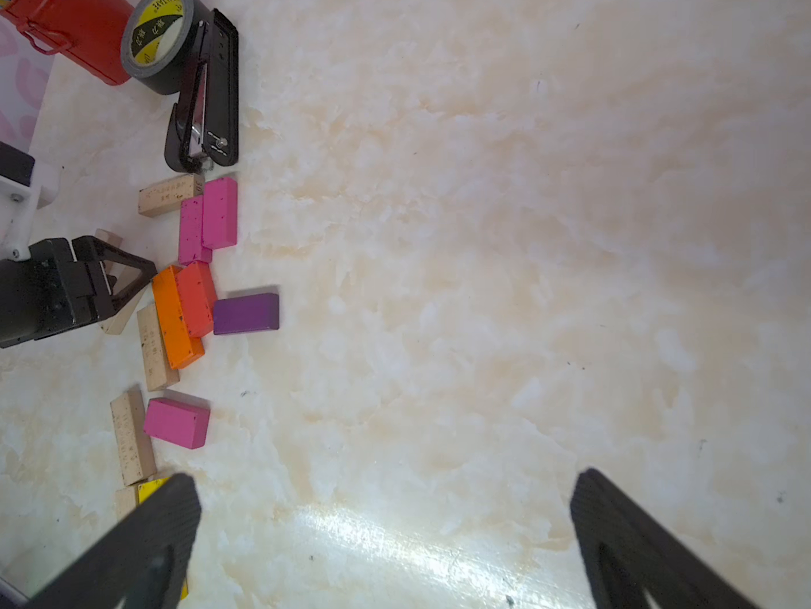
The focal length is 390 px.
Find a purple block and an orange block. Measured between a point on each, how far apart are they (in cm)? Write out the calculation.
Purple block: at (243, 315), depth ~ 33.1 cm
Orange block: at (182, 346), depth ~ 35.0 cm
Gap in the image plane ~ 6.8 cm
Depth gap = 35.0 - 33.1 = 1.9 cm
Total distance = sqrt(gap in the image plane**2 + depth gap**2) = sqrt(6.8**2 + 1.9**2) = 7.1 cm
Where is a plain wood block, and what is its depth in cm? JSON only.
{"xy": [128, 413], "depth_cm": 36.1}
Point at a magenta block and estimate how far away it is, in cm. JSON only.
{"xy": [178, 423], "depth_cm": 33.6}
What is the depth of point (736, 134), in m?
0.238
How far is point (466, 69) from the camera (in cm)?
31.0
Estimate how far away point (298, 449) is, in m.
0.308
